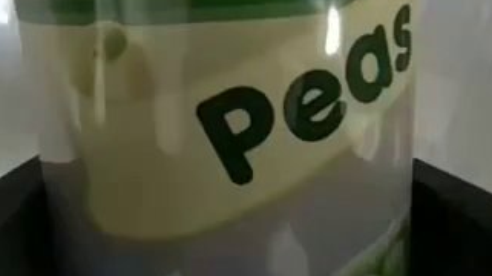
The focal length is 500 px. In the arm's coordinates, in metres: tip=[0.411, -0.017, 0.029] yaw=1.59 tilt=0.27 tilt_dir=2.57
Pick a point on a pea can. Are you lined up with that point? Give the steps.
Pea can: pixel (230, 121)
Where the gripper would land: (235, 174)
Gap right in the image ≈ -0.012 m
Gap up in the image ≈ 0.020 m
Image right, in the arm's axes = (cos(yaw), sin(yaw)) = (cos(1.59), sin(1.59)) = (-0.019, 1.000)
Image up, in the arm's axes = (-sin(yaw), cos(yaw)) = (-1.000, -0.019)
Move = gap right × image right + gap up × image up = -0.012 × (-0.019, 1.000) + 0.020 × (-1.000, -0.019) = (-0.020, -0.012) m
Target = tip + move = (0.411, -0.017) + (-0.020, -0.012) = (0.391, -0.029) m
Length of the move = √((-0.020)² + (-0.012)²) = 0.023 m
Lined up (within 0.02 m)? 0.023 ≥ 0.02, so no
